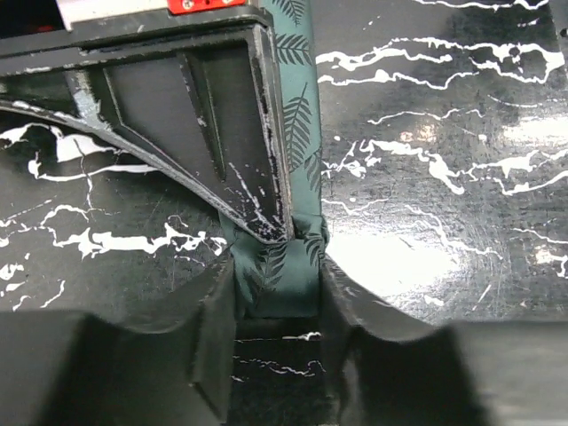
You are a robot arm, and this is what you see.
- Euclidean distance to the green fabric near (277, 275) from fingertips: 2 cm
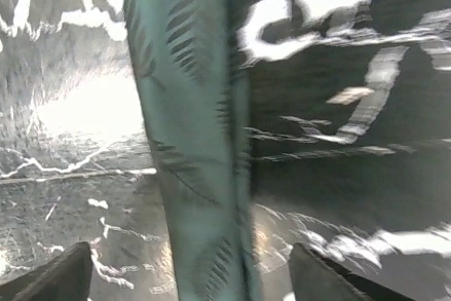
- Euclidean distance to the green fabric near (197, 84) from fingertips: 6 cm
